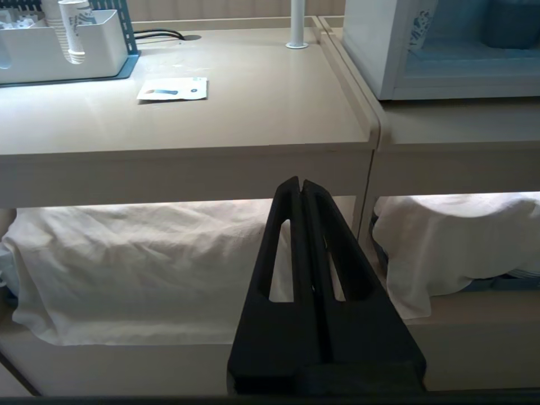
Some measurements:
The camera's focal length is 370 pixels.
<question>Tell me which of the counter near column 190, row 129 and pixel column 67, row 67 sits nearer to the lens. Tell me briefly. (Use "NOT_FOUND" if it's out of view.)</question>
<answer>Should be the counter near column 190, row 129.</answer>
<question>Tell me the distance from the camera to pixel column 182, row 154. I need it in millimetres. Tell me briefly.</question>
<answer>Looks like 530 millimeters.</answer>
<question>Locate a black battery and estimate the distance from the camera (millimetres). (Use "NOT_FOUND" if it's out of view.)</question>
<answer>NOT_FOUND</answer>
